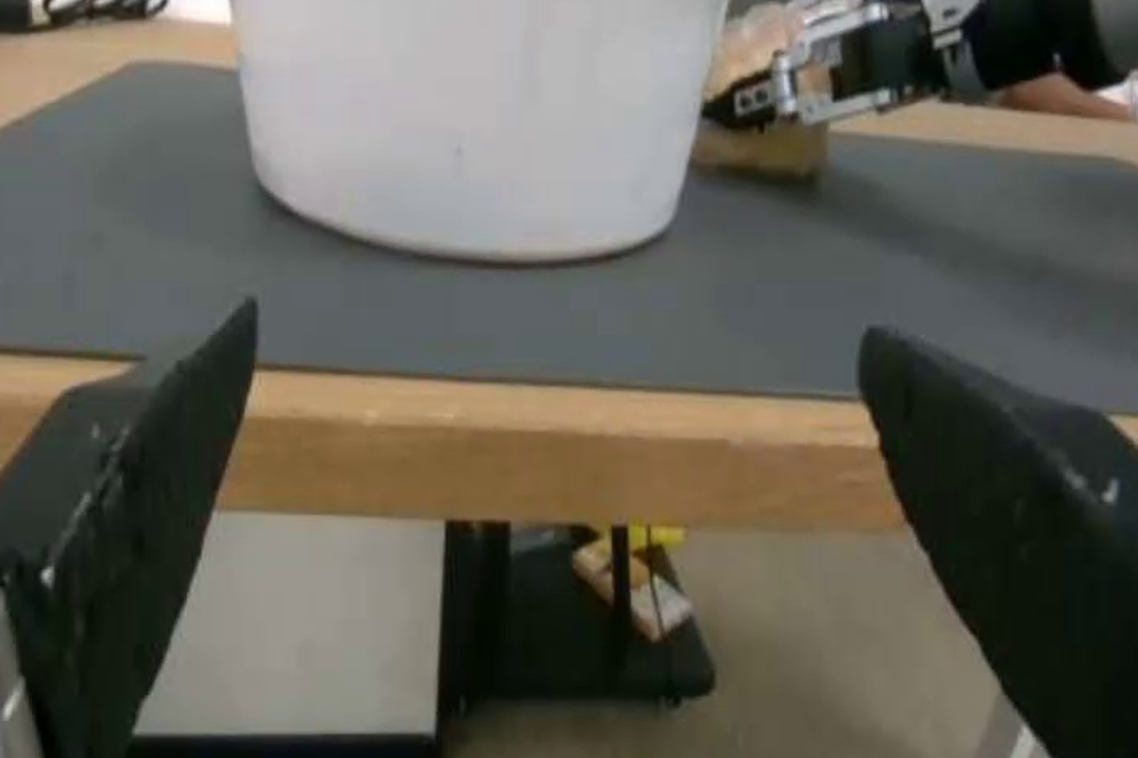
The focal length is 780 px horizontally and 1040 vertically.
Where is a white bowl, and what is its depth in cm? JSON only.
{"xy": [472, 71], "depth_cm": 25.6}
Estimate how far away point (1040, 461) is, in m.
0.088
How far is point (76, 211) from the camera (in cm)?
29.8
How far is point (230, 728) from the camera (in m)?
1.064
